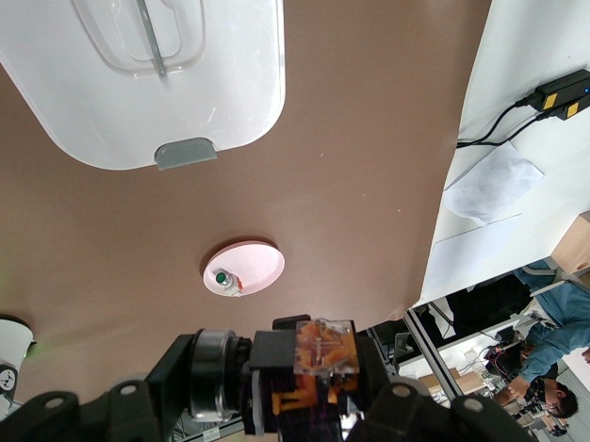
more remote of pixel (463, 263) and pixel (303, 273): pixel (463, 263)
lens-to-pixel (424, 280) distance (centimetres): 119.5
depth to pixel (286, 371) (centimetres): 12.7
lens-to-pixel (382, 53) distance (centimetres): 55.7
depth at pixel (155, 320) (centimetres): 88.1
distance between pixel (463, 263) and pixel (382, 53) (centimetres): 86.8
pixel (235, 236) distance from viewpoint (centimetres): 75.2
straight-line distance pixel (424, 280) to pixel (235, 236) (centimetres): 72.5
